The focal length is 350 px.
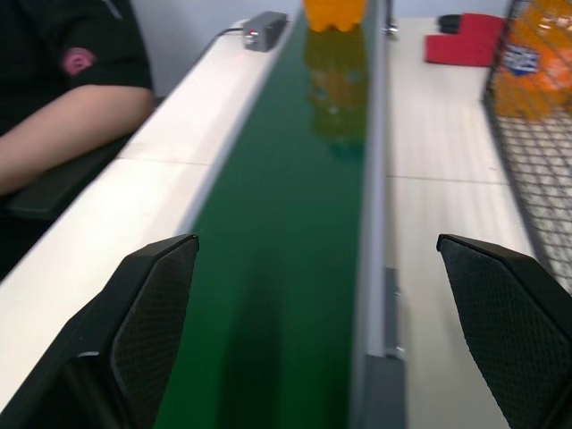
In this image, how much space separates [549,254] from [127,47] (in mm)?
530

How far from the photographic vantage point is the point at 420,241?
22.7 cm

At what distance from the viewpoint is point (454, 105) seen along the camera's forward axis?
35.0cm

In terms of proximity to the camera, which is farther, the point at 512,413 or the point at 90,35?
the point at 90,35

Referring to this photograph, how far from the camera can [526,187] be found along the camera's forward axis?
0.846 ft

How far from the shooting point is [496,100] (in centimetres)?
33.5

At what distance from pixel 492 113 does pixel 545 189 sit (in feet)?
0.35

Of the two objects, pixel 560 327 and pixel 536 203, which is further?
pixel 536 203

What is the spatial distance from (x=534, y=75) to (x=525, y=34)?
34mm

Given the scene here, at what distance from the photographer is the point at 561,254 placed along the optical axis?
21.2 centimetres

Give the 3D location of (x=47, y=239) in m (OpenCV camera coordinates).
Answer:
(-0.184, 0.019, 0.270)

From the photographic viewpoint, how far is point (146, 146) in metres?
0.35

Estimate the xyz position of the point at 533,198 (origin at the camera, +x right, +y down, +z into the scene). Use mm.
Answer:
(177, -12, 249)

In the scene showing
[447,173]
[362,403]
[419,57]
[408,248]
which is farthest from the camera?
[419,57]

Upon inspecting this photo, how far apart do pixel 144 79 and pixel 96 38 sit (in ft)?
0.24

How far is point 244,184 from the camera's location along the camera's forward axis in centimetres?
17.0

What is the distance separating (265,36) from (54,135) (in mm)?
300

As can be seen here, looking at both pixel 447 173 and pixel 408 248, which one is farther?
pixel 447 173

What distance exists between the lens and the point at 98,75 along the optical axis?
46.3cm

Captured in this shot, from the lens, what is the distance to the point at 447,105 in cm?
35.1

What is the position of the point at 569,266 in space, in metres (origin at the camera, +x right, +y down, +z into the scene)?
(0.167, 0.030, 0.204)

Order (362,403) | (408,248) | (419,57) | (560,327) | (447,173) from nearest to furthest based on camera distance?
(560,327), (362,403), (408,248), (447,173), (419,57)

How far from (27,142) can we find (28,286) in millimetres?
267
